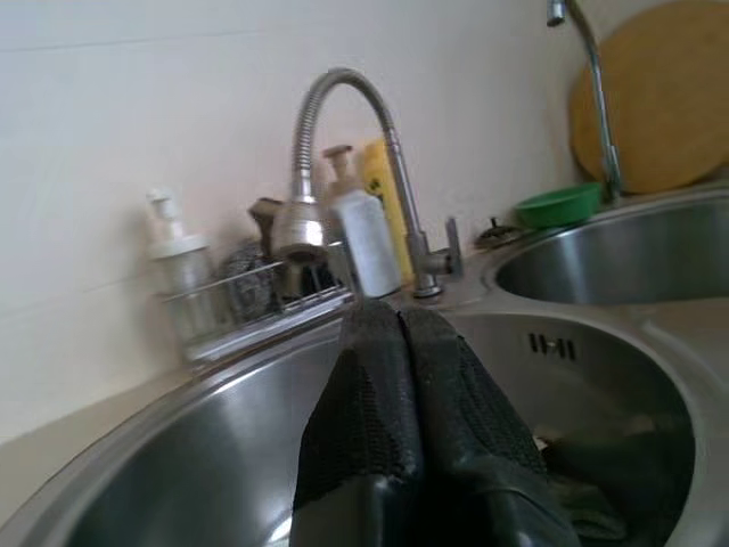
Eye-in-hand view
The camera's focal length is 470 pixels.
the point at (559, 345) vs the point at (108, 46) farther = point at (108, 46)
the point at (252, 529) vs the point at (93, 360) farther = point at (93, 360)
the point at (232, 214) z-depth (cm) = 52.1
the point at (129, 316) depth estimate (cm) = 47.1
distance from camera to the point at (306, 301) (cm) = 50.2
